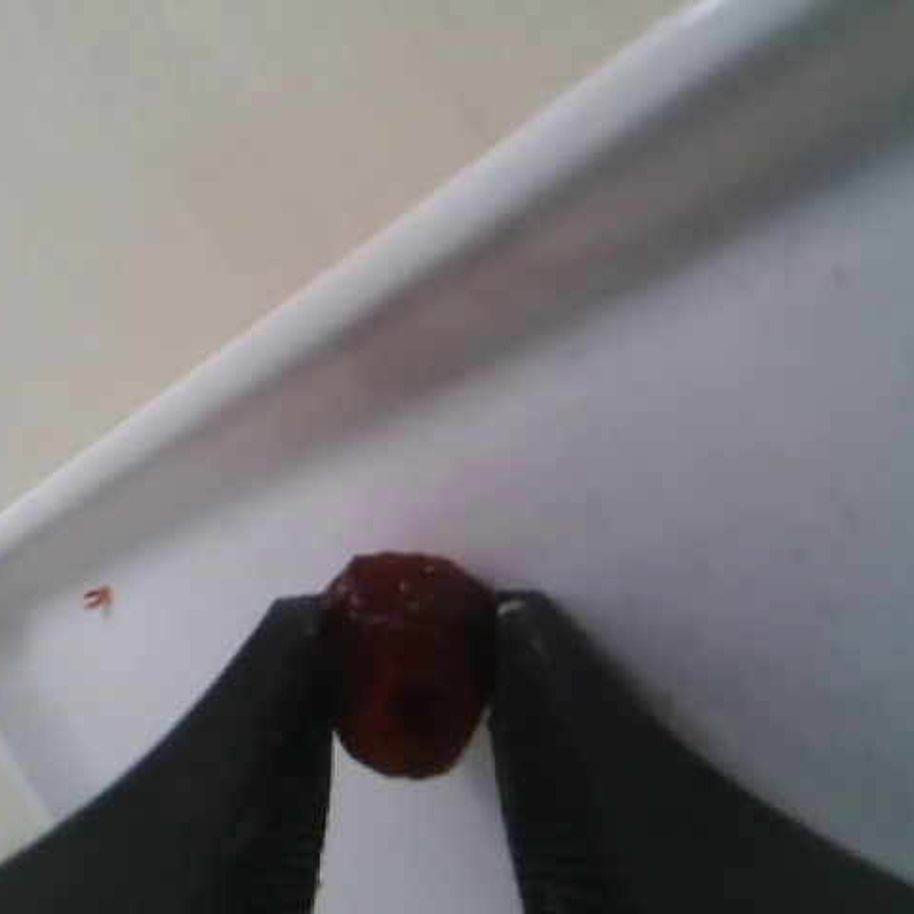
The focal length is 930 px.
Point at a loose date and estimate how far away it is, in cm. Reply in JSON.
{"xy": [406, 663], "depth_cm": 11.1}
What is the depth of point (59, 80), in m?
0.138
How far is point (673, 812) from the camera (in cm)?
7.0
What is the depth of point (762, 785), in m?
0.111
